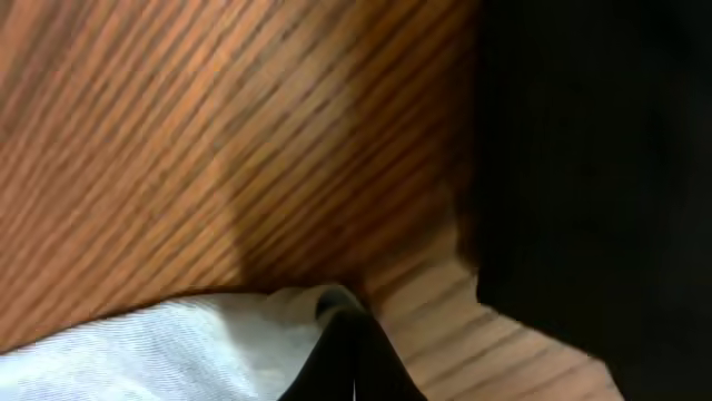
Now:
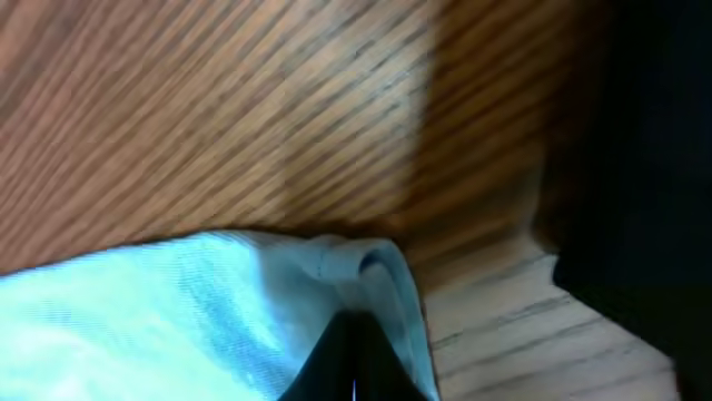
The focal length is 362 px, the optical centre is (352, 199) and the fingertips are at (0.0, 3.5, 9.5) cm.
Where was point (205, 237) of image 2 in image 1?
[169, 306]
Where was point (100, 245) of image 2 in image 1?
[68, 321]
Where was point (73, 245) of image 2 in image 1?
[42, 324]
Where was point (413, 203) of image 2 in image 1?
[349, 247]
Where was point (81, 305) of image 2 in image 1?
[58, 383]
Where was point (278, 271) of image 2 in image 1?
[244, 325]
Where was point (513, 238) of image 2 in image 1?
[443, 264]
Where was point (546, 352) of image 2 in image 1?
[492, 359]
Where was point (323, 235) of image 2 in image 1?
[281, 289]
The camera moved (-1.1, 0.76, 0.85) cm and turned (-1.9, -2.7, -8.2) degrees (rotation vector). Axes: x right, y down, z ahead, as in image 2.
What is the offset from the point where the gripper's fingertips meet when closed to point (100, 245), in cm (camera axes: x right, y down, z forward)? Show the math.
In image 1: (68, 321)
Lens distortion: small
Without the rotation = (68, 321) rotated by (1.9, 2.7, 8.2) degrees = (84, 265)
Disparity in y = 265 - 245 = 20 px
Pixels from centre = 265 - 199 = 66 px
Depth = (focal length * move down - pixels from centre * move ahead) / disparity = (362 * 0.76 - 66 * 0.85) / 20 = (275.12 - 56.1) / 20 = 219.02 / 20 = 11.0 cm
Right of the camera = (x - centre x) * depth / focal length = (100 - 352) * 11.0 / 362 = -7.7 cm
Down from the camera = (y - centre y) * depth / focal length = (245 - 199) * 11.0 / 362 = 1.4 cm
From the fingertips = (right, down, depth) - fingertips = (-7.7, 1.4, 11.0) - (0.0, 3.5, 9.5) = (-7.7, -2.1, 1.5) cm
Is that point where the fingertips would close? no
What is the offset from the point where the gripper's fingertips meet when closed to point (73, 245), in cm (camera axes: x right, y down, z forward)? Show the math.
In image 1: (42, 324)
Lens distortion: small
Without the rotation = (42, 324) rotated by (1.9, 2.7, 8.2) degrees = (60, 264)
Disparity in y = 264 - 245 = 19 px
Pixels from centre = 264 - 199 = 65 px
Depth = (focal length * move down - pixels from centre * move ahead) / disparity = (362 * 0.76 - 65 * 0.85) / 19 = (275.12 - 55.25) / 19 = 219.87 / 19 = 11.6 cm
Right of the camera: about -9.1 cm
Down from the camera: about 1.5 cm
From the fingertips = (right, down, depth) - fingertips = (-9.1, 1.5, 11.6) - (0.0, 3.5, 9.5) = (-9.1, -2.0, 2.1) cm
Is that point where the fingertips would close? no
